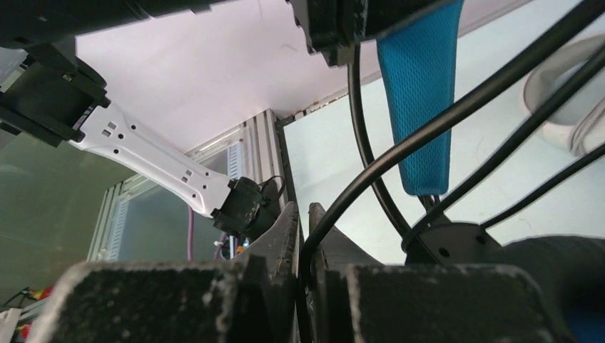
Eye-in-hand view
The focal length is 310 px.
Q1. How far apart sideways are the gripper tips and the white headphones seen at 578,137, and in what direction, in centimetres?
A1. right: 32.3

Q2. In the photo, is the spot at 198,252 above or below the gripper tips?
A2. below

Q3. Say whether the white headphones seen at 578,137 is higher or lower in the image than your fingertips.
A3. higher

